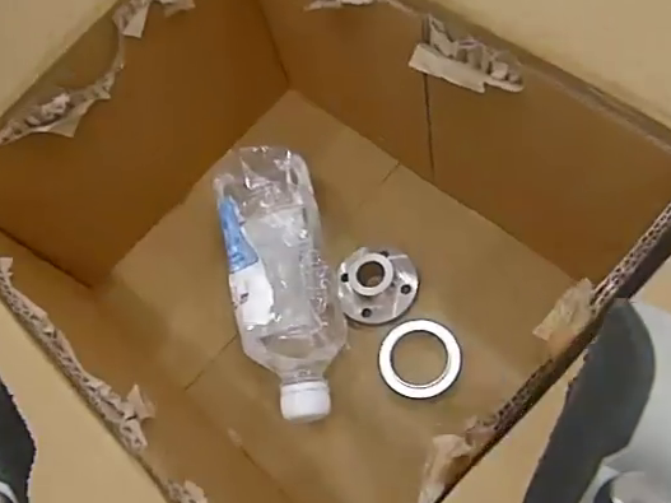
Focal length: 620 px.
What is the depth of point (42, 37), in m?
0.34
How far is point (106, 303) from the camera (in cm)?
45.3
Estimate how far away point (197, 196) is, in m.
0.47
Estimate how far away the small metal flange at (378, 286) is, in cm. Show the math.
Actual size ≈ 5.0 cm
Opposite edges: (378, 250), (378, 326)
Size in pixels = 326 - 250 = 76 px
Distance from the camera = focal length * actual size / size in pixels = 620 * 5.0 / 76 = 40.8 cm
